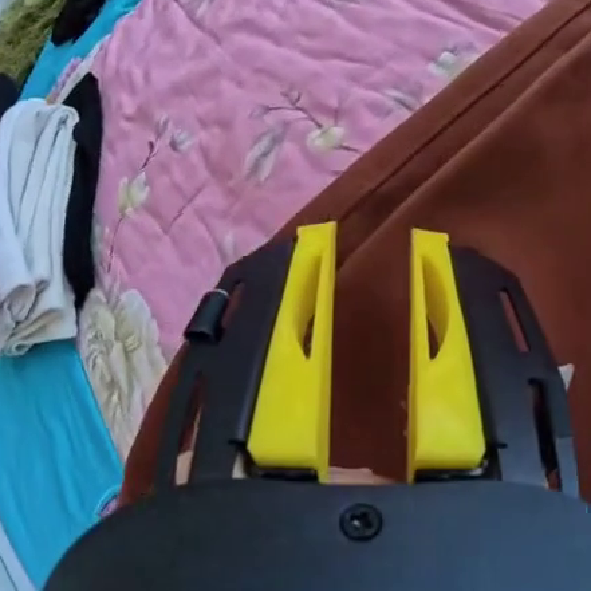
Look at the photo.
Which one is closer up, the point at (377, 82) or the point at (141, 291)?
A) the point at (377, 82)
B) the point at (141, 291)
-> A)
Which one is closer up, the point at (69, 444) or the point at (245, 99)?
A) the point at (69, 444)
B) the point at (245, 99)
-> B)
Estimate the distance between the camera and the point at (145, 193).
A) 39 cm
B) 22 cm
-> A)
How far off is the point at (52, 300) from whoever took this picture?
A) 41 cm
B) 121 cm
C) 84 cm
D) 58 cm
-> A)
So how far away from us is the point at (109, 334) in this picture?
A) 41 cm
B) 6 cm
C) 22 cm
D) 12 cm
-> A)
